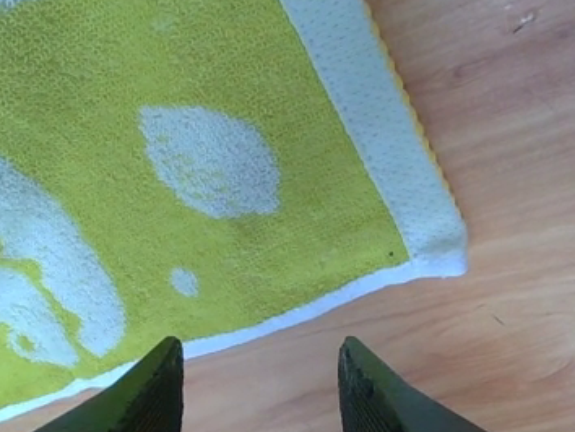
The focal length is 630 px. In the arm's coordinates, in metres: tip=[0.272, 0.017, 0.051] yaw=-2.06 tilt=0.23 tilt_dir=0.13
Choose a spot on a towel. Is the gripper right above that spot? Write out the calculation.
Towel: at (75, 120)
Spot straight below the gripper: (279, 260)
Error right in the picture ≈ -0.049 m
Error up in the picture ≈ 0.042 m
Picture right, in the arm's axes = (cos(yaw), sin(yaw)) = (cos(-2.06), sin(-2.06)) = (-0.470, -0.883)
Picture up, in the arm's axes = (-sin(yaw), cos(yaw)) = (0.883, -0.470)
Move = error right · picture right + error up · picture up = -0.049 · (-0.470, -0.883) + 0.042 · (0.883, -0.470) = (0.060, 0.024) m
New position = tip + move = (0.272, 0.017) + (0.060, 0.024) = (0.332, 0.041) m
Length of the move = √(0.060² + 0.024²) = 0.065 m
Lined up (within 0.02 m)? 0.065 ≥ 0.02, so no
